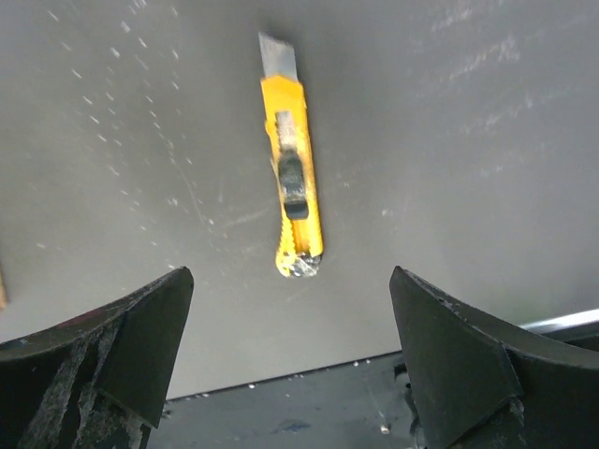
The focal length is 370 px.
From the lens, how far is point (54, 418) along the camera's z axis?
0.207 ft

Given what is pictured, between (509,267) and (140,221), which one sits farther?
(140,221)

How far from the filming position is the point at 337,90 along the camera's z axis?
0.651ft

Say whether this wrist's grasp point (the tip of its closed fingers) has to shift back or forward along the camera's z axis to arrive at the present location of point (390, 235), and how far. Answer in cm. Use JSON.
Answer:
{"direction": "forward", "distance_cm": 8.7}

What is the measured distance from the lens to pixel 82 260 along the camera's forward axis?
292 mm

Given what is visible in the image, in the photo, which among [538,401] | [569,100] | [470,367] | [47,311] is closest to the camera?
[538,401]

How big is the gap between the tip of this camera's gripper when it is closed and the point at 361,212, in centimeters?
9.8

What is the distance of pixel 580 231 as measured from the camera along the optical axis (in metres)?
0.214

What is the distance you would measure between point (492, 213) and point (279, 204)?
0.130 m

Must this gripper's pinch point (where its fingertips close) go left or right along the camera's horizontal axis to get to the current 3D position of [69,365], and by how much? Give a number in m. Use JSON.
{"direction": "left", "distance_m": 0.038}

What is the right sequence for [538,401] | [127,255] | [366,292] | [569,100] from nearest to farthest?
[538,401] < [569,100] < [366,292] < [127,255]

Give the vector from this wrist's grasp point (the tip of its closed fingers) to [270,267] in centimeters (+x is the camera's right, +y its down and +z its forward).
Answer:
(-1.7, 0.8, 11.5)

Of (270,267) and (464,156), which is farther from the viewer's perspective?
(270,267)

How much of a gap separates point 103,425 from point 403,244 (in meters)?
0.195

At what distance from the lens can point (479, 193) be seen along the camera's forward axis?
0.213 metres

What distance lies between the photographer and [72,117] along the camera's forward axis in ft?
0.763

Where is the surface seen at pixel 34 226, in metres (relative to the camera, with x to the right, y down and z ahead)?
(-0.208, -0.001, 0.284)

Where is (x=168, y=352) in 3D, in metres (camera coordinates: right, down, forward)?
(-0.044, 0.042, 0.122)

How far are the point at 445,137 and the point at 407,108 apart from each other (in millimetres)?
27

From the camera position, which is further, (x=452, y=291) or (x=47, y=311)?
(x=47, y=311)

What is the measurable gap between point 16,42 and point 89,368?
0.234 m

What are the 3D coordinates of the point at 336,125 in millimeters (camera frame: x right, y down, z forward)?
(21, -58, 208)

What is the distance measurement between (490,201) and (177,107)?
194mm

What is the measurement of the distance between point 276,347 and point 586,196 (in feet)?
0.777

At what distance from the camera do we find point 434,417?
10.2 centimetres

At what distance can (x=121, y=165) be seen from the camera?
24.4cm

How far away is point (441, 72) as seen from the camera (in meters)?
0.186
